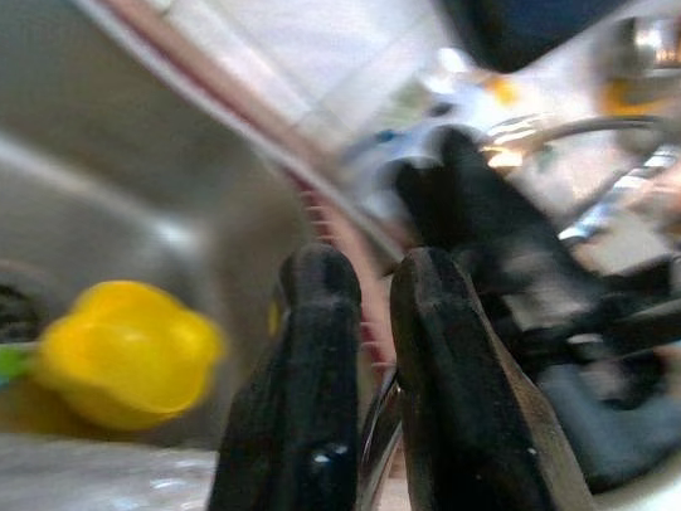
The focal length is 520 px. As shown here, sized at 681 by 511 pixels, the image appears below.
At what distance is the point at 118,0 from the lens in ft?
1.231

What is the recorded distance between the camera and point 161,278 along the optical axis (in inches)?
18.50

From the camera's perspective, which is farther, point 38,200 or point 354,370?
point 38,200

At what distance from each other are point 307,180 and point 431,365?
450 millimetres

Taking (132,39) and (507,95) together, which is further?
(507,95)

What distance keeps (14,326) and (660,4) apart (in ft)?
2.413

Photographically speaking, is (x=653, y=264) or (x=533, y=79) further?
(x=533, y=79)

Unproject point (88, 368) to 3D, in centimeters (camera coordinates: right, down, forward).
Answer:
(-16.2, 7.2, 32.1)

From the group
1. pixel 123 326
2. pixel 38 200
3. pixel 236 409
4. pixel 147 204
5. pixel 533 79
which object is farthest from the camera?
pixel 533 79

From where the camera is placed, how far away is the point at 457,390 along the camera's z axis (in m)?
0.063

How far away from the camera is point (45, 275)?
37.1 centimetres

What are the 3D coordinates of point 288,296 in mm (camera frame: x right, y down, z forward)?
(-9, 7, 84)

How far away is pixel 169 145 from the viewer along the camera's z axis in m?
0.442

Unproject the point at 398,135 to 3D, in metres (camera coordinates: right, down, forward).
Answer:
(0.059, -0.125, 0.525)

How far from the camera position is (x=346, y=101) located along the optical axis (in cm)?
58.4

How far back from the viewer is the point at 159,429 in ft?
1.234

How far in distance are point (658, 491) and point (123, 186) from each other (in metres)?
0.455

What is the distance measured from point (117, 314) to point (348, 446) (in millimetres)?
330

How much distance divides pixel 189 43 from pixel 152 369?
28.7cm

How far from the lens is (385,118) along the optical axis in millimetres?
553

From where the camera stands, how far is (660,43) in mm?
630

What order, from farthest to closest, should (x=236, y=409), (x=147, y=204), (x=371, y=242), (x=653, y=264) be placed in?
(x=371, y=242) > (x=147, y=204) > (x=653, y=264) > (x=236, y=409)

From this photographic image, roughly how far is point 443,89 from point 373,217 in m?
0.166
